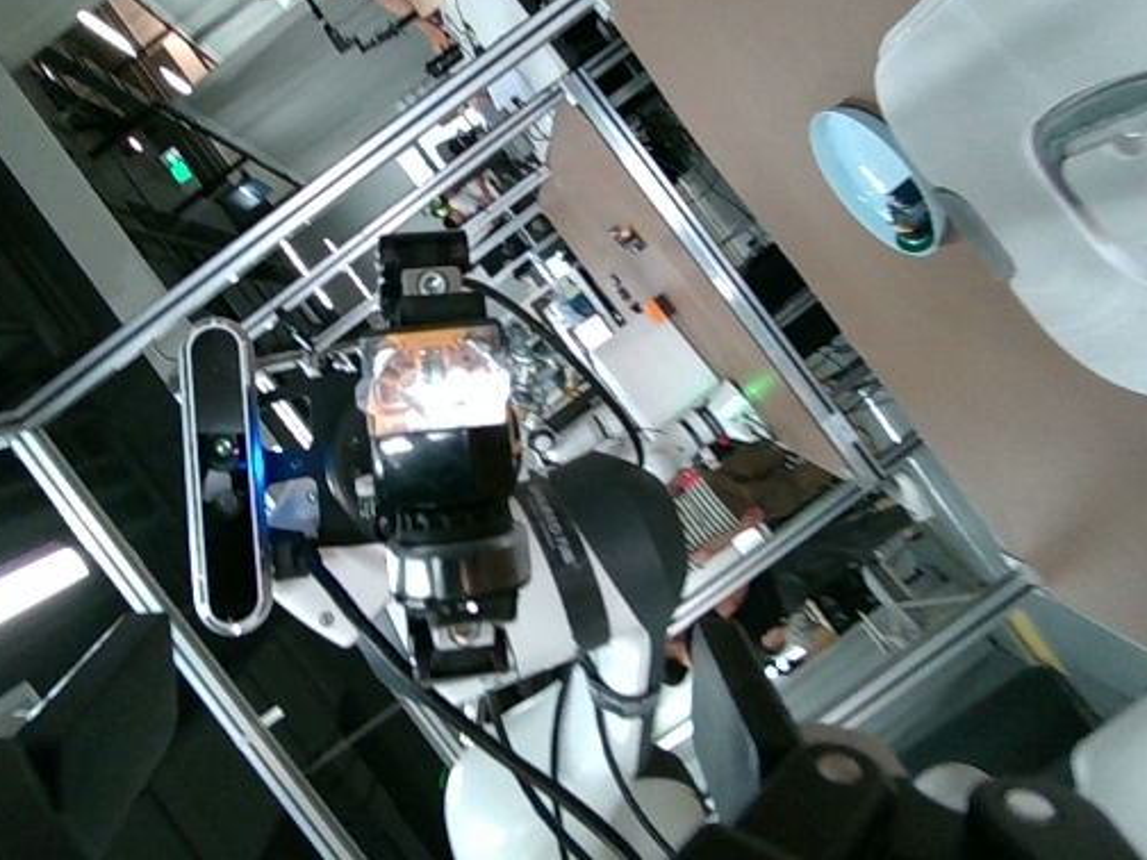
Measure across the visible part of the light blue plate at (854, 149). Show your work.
Physical span ≈ 18.0 cm
Edges: (827, 113), (927, 254)
Span in the image = sqrt((927 - 827)^2 + (254 - 113)^2) = 173 px
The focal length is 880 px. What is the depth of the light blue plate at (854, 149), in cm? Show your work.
Depth = focal length * physical span / span in the image = 880 * 18.0 / 173 = 91.6 cm
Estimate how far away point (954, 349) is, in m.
1.06
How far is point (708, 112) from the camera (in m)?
1.30
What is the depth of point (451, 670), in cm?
28.6
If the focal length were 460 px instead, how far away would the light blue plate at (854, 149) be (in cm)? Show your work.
Depth = focal length * physical span / span in the image = 460 * 18.0 / 173 = 47.9 cm
